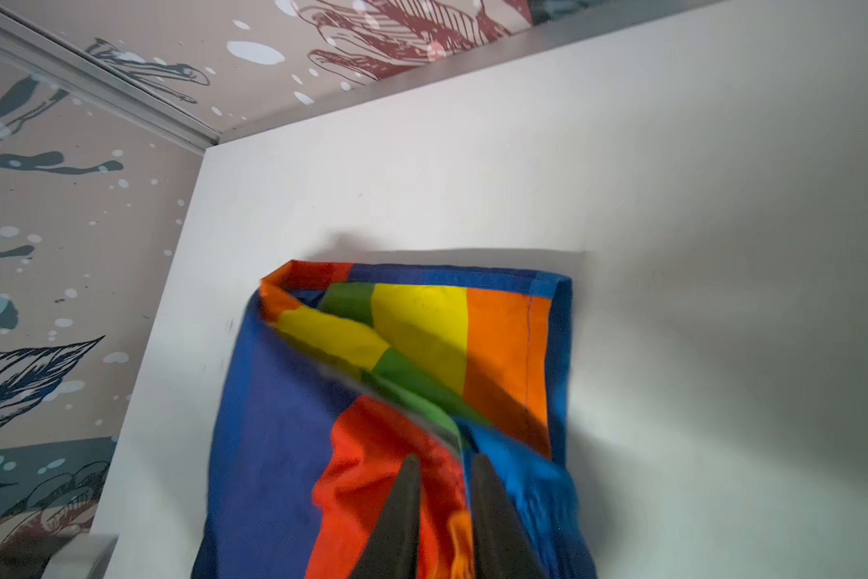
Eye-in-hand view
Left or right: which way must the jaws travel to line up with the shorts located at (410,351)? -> left
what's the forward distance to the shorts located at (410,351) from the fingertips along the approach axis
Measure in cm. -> 9.3 cm
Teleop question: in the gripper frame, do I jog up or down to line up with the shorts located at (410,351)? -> down
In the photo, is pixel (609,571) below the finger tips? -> yes
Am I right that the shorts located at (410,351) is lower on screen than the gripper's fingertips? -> no
